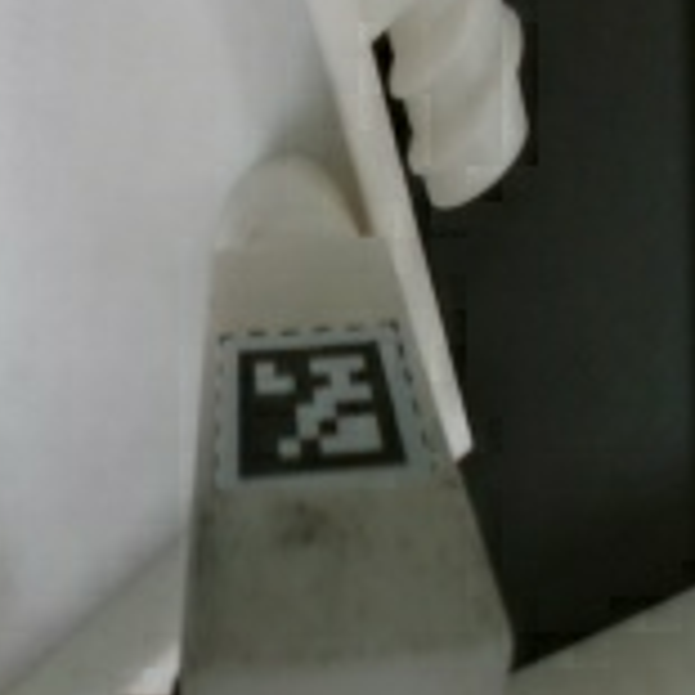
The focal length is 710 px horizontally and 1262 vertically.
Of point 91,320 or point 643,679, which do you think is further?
point 643,679

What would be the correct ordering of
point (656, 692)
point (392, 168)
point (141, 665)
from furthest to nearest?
point (656, 692) > point (141, 665) > point (392, 168)

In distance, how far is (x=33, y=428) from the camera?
0.149 meters

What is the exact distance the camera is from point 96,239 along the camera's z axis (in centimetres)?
14.3

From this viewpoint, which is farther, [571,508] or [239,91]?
[571,508]

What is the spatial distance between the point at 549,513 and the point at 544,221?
0.043m

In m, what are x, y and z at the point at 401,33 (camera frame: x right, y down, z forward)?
(0.009, -0.030, 0.123)

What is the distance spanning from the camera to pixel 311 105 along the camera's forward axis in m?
0.145

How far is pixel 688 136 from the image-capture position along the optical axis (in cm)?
16.3

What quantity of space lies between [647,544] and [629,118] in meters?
0.063

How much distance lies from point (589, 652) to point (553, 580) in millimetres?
15

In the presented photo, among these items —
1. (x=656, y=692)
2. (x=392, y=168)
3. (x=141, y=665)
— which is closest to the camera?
(x=392, y=168)

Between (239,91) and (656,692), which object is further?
(656,692)

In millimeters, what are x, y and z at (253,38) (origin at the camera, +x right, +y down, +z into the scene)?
(-19, -35, 140)

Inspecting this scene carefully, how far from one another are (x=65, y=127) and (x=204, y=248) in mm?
31

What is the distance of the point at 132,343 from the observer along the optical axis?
14.9cm

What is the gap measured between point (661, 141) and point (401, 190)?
66mm

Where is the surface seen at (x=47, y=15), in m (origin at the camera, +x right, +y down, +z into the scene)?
(-0.057, -0.036, 0.133)

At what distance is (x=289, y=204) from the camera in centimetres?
13.9

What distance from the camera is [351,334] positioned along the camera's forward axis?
0.278ft

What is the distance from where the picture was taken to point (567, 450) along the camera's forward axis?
17.5 centimetres

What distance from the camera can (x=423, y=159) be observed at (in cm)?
13.6
